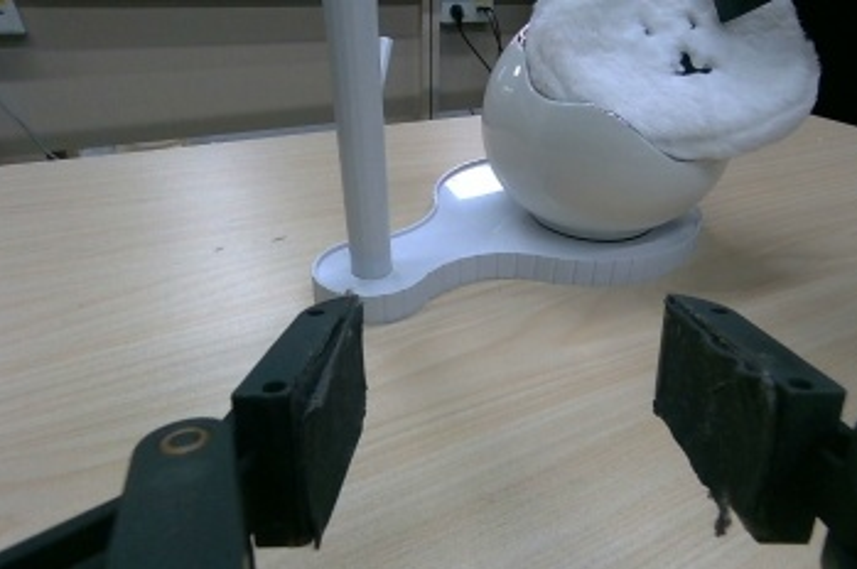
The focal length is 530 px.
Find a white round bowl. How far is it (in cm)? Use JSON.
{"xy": [590, 160], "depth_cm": 24.7}
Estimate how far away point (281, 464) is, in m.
0.070
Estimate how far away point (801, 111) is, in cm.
25.2
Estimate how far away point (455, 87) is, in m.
1.730
